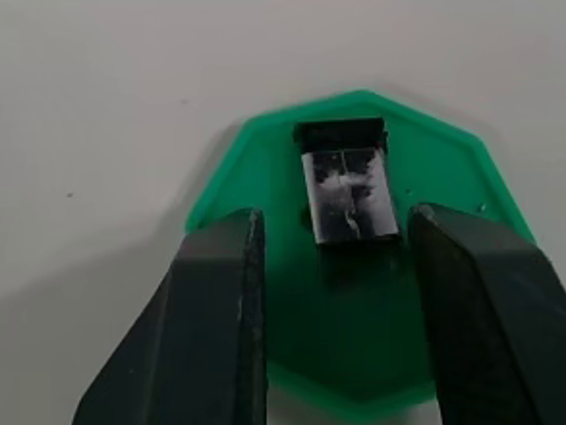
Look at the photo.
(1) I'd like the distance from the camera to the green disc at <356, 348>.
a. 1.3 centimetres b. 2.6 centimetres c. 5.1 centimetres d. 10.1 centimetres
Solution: d
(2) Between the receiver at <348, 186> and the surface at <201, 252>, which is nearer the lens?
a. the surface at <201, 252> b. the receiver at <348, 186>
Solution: a
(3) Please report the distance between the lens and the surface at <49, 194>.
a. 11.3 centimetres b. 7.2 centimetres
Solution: a
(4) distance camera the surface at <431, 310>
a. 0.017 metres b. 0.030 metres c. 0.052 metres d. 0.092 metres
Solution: d
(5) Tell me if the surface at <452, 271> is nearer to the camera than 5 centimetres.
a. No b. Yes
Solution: a
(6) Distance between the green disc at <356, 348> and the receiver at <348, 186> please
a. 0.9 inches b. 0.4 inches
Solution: a
